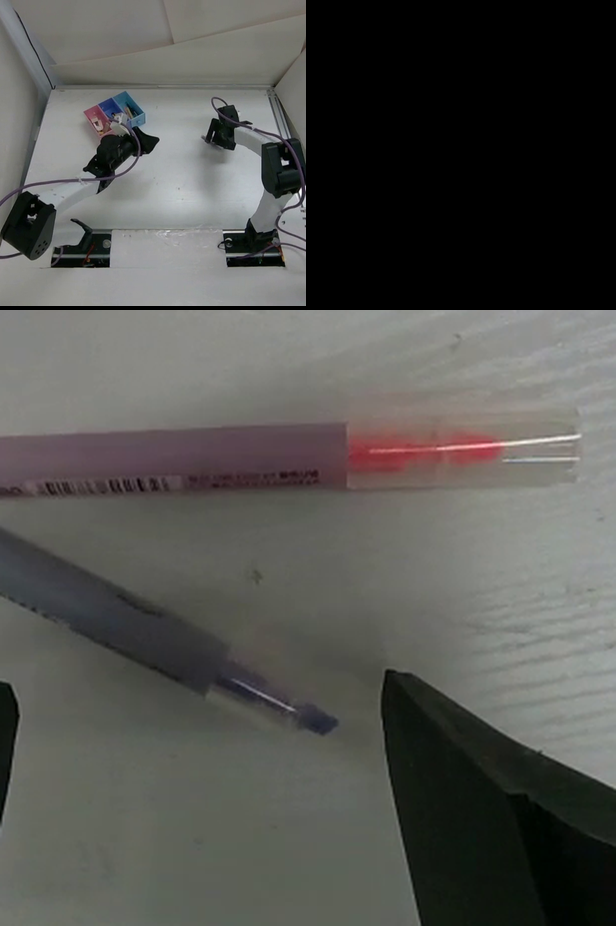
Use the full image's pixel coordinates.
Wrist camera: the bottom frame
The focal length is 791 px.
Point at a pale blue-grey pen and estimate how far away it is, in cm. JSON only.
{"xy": [64, 598], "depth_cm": 15.2}
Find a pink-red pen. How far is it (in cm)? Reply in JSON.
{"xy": [241, 454], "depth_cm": 13.9}
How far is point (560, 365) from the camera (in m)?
0.14
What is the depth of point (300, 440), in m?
0.14
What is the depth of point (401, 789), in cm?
13.6
